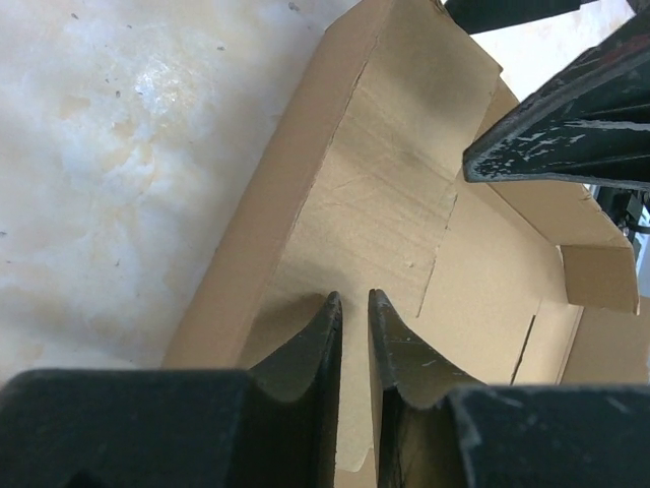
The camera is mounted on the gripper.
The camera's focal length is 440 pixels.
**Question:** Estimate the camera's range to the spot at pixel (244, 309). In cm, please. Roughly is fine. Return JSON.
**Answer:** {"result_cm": 15}

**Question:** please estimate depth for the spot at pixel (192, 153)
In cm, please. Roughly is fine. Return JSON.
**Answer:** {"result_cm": 19}

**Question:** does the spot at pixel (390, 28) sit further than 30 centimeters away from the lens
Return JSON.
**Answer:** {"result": false}

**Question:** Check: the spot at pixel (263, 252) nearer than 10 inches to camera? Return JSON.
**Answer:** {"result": true}

